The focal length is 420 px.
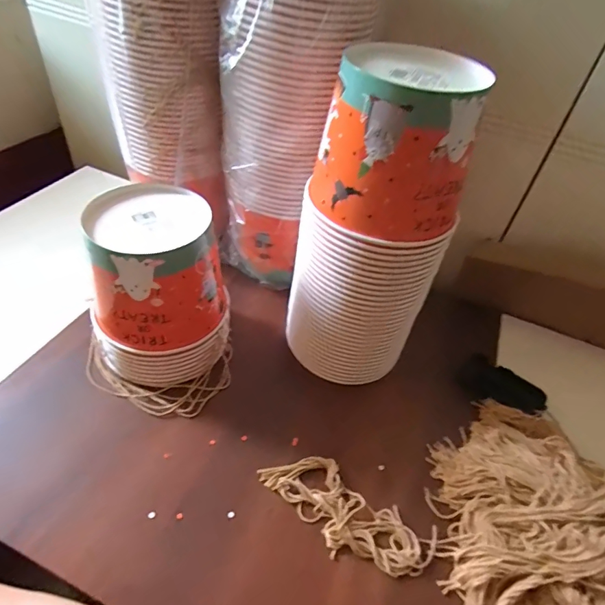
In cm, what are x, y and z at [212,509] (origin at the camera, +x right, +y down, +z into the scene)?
(-9.1, 21.1, 43.3)

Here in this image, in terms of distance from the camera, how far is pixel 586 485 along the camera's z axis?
1.460 feet

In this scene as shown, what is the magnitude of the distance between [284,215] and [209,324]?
0.18 metres

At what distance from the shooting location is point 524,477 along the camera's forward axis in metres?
0.46

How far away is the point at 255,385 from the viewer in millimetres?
542

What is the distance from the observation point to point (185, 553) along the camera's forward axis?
1.350 ft

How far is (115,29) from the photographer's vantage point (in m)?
0.51

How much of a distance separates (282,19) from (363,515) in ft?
1.65

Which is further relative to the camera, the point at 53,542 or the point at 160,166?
the point at 160,166

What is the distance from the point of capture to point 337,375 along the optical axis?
1.834 feet

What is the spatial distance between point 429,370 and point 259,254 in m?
0.30

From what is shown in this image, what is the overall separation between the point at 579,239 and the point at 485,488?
394 mm

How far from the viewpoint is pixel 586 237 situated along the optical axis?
61.5 cm

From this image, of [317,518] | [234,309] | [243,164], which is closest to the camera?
[317,518]

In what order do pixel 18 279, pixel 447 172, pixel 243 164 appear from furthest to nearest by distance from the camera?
pixel 18 279 > pixel 243 164 > pixel 447 172

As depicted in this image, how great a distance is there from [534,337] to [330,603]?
510 mm

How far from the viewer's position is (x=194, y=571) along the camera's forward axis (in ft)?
1.33

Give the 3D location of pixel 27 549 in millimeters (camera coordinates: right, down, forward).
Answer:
(-251, 225, 387)

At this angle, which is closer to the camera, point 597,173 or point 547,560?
point 547,560

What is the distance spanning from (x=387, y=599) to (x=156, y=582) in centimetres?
21.7

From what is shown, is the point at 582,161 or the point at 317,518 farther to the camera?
the point at 582,161

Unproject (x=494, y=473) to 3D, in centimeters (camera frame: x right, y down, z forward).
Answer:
(20.5, 18.2, 45.3)

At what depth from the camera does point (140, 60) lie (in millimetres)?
534
